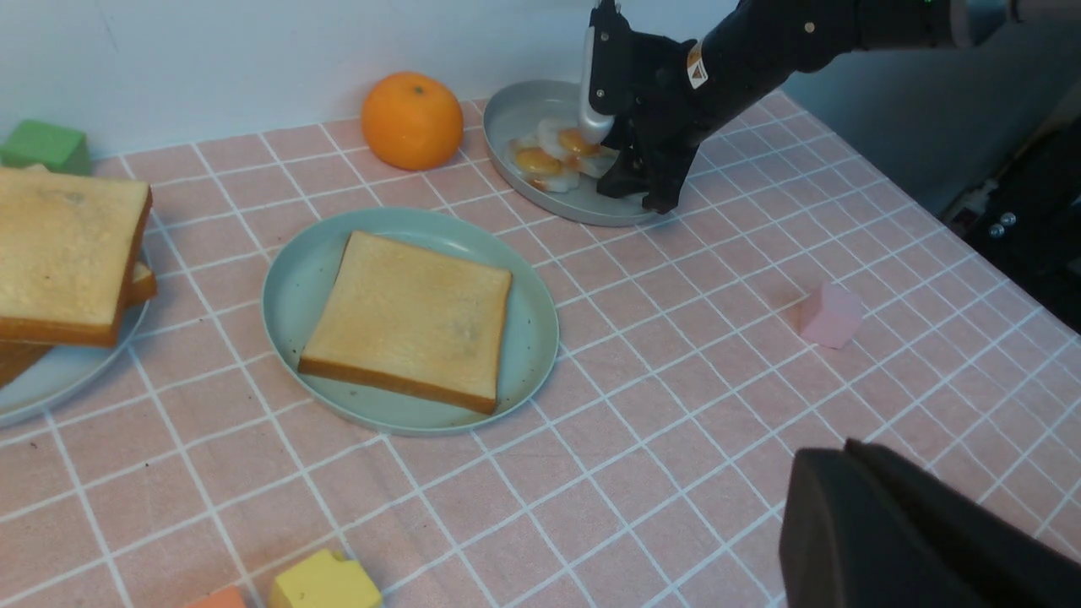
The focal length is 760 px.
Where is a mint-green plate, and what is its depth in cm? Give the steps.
Position in the image: (298, 284)
Endpoints: (263, 321), (557, 321)
Span in the image = 557 - 263 = 294 px
Physical span: about 20.2 cm
Depth = focal length * physical span / span in the image = 760 * 20.2 / 294 = 52.2 cm
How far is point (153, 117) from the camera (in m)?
0.549
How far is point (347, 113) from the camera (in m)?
0.649
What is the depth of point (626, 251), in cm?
68.0
